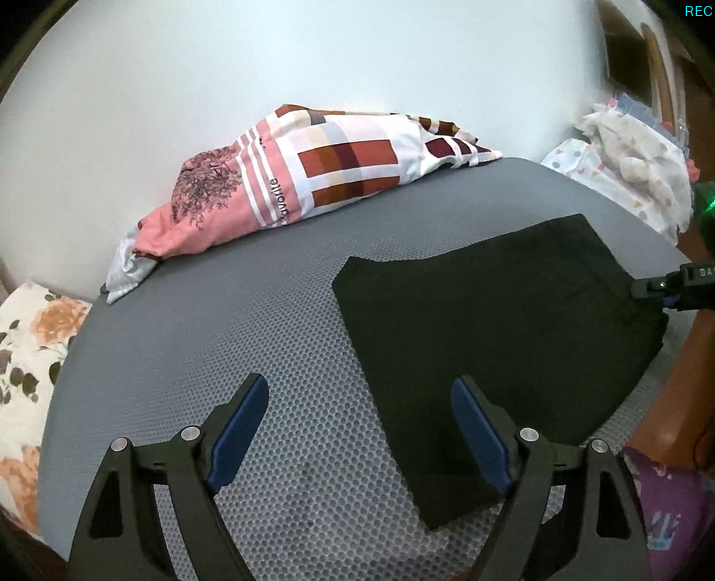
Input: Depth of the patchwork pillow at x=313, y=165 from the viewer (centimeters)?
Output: 38.4
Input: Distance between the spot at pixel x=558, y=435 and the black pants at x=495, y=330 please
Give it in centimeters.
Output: 8.7
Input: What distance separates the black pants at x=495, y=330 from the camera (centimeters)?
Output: 17.7
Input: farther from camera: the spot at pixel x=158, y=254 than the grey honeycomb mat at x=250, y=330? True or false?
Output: True
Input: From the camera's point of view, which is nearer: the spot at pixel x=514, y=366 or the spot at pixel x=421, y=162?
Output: spot at pixel x=514, y=366
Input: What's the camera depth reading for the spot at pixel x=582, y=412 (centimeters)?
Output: 11.7
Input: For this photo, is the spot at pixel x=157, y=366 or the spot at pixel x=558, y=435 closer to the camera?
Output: spot at pixel x=558, y=435
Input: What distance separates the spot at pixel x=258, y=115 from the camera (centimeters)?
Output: 43.7
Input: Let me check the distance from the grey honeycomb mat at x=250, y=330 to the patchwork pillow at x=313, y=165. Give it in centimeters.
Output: 27.3
